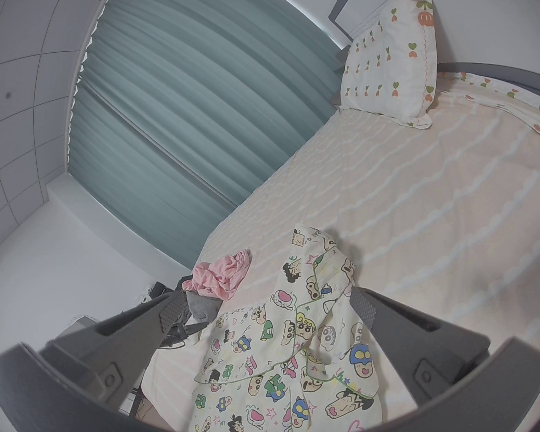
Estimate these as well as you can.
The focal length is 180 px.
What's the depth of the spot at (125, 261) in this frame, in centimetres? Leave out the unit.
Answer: 207.7
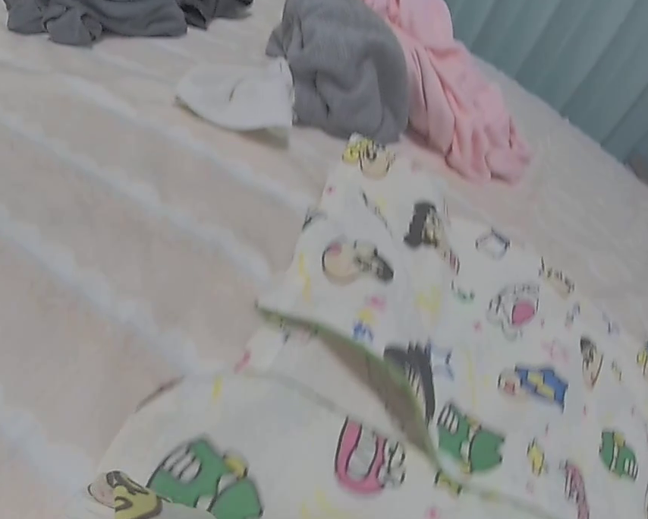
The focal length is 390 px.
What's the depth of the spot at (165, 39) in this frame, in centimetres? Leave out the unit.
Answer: 43.7
